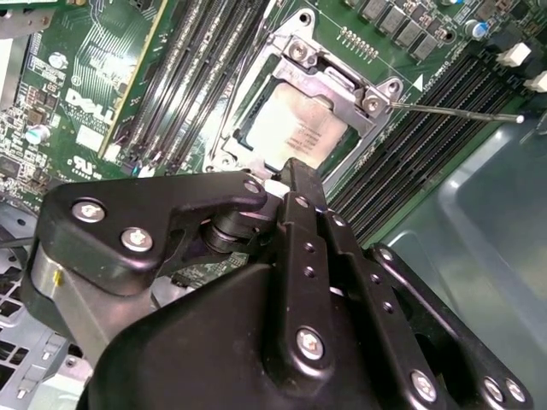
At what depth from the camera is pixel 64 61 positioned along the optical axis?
0.555 ft

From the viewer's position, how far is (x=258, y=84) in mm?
173

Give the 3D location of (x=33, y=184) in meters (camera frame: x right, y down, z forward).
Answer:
(-0.147, -0.011, 0.207)

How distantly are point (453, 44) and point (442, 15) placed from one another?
0.015m

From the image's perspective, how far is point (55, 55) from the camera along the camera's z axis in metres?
0.166

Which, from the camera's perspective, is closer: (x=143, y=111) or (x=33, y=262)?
(x=33, y=262)

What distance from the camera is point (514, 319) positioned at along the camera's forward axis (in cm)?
13.2

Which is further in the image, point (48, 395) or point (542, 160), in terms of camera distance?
point (48, 395)

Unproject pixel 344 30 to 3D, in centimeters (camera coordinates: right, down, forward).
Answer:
(3.4, -8.1, 15.9)

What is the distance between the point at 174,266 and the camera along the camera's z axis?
101 millimetres

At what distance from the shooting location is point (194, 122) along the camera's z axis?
183 mm

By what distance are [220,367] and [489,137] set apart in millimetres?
194

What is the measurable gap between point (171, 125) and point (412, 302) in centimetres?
14.5

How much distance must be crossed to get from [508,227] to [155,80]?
7.22 inches

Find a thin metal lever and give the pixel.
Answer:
(461, 112)

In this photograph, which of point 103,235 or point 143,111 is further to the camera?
point 143,111

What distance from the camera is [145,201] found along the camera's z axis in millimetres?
85

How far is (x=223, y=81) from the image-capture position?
17.1 cm
